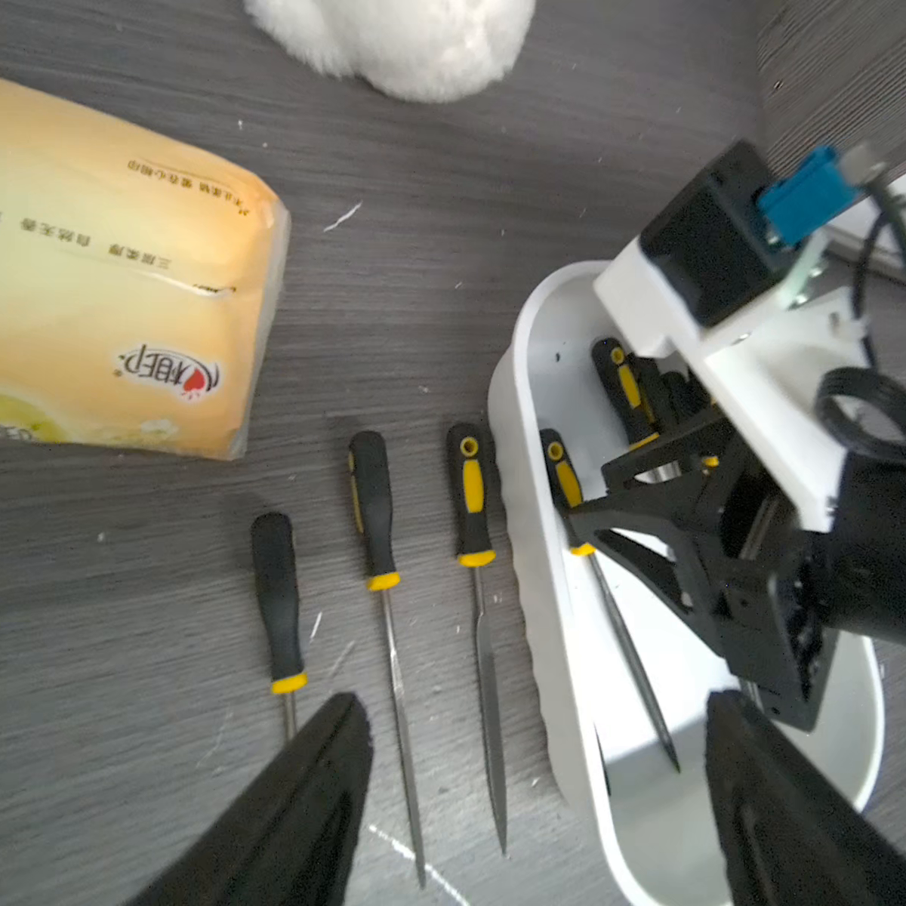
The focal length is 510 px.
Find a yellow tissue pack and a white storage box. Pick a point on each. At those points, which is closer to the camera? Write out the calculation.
Yellow tissue pack: at (38, 262), depth ≈ 15.3 cm
White storage box: at (652, 813), depth ≈ 23.3 cm
Compare the depths: 15.3 < 23.3
Closer to the camera: yellow tissue pack
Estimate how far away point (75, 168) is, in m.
0.162
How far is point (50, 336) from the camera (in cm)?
15.1
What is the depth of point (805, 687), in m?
0.154
